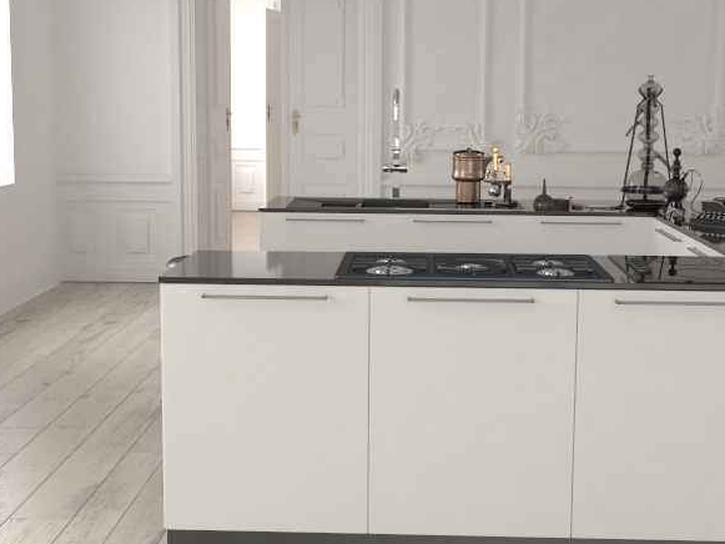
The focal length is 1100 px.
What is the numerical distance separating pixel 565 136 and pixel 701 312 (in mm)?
4984

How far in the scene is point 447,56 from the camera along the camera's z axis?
8.03 m

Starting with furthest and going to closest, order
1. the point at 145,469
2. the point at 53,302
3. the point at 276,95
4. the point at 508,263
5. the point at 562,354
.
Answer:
the point at 276,95, the point at 53,302, the point at 145,469, the point at 508,263, the point at 562,354

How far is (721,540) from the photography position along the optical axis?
335 centimetres

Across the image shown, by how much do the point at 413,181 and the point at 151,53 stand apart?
2.16m

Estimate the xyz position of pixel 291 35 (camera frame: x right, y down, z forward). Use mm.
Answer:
(-560, -1863, 8627)

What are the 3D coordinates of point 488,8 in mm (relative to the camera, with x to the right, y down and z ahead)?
(917, -1921, 7938)

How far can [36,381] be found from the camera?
5.57 m

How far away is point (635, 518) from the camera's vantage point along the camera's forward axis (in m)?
3.35

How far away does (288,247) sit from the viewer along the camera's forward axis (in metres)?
5.35

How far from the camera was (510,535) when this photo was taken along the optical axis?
133 inches

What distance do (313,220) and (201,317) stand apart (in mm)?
2008

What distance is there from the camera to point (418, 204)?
19.0 feet

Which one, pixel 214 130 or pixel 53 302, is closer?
pixel 53 302

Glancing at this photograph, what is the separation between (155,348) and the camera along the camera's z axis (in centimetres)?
627

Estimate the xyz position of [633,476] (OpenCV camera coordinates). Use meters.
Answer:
(0.82, 0.61, 3.33)

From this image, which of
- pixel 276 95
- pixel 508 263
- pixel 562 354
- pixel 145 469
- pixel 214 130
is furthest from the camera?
pixel 276 95

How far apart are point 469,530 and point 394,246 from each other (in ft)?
7.02

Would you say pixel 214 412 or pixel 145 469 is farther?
pixel 145 469

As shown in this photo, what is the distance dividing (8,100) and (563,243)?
4.06 meters

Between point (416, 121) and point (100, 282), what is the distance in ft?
8.80

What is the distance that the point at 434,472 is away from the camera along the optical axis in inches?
132

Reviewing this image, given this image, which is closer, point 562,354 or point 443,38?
point 562,354
